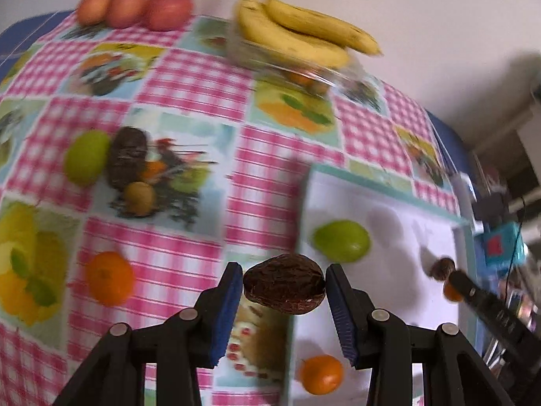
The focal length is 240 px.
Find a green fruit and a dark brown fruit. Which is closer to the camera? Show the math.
Green fruit: at (343, 241), depth ≈ 19.3 cm
Dark brown fruit: at (289, 284), depth ≈ 11.3 cm
Compare the depths: 11.3 < 19.3
Closer to the camera: dark brown fruit
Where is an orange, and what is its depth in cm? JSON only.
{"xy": [110, 276], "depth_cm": 12.2}
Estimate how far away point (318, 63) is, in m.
0.254
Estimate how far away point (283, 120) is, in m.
0.258
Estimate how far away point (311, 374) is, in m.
0.150
